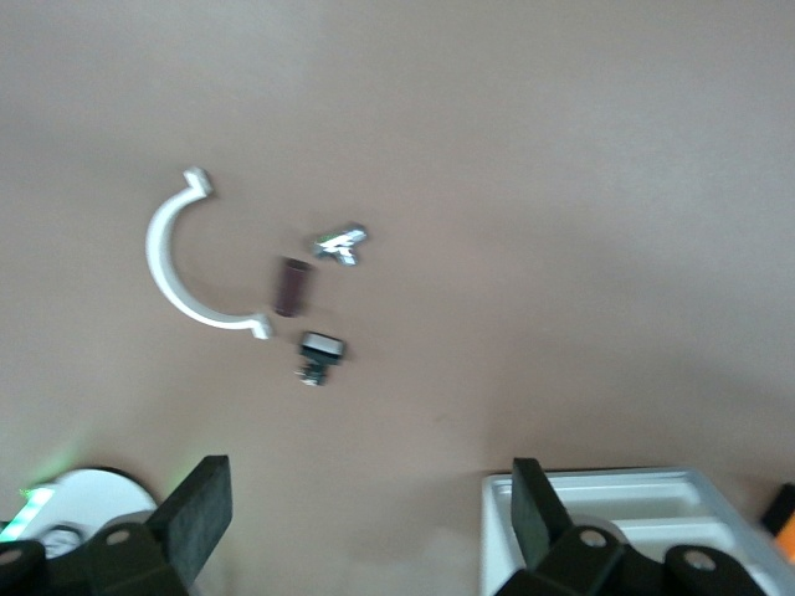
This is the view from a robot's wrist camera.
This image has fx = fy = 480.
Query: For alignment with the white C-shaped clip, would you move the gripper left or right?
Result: left
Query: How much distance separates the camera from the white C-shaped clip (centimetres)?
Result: 50.5
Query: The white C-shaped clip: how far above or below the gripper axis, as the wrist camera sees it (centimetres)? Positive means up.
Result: 15.2
